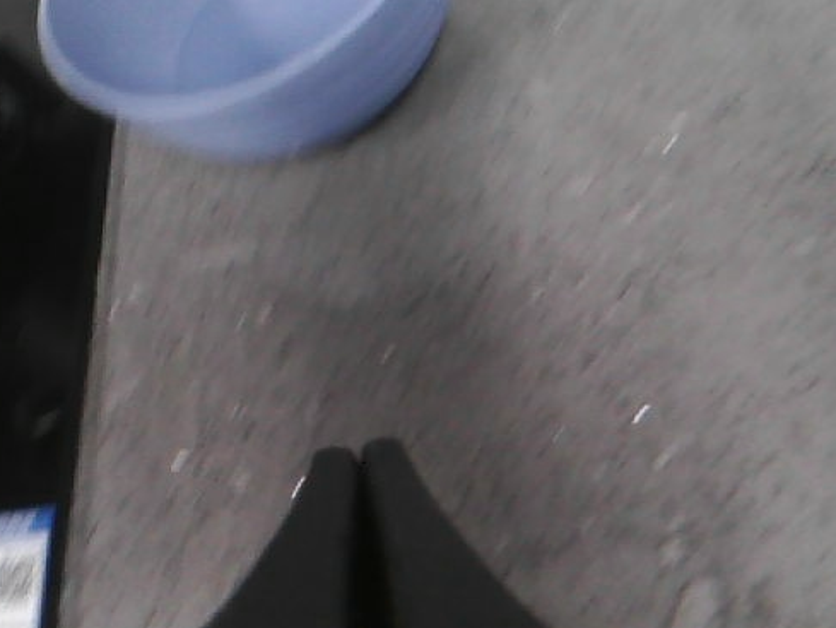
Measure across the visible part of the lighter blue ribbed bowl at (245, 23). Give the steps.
True size ≈ 13.7 cm
Opposite edges: (38, 23), (441, 23)
Size in the image = 441 − 38 = 403 px
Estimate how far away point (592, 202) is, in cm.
26.5
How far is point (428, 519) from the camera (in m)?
0.091
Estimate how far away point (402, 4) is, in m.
0.244
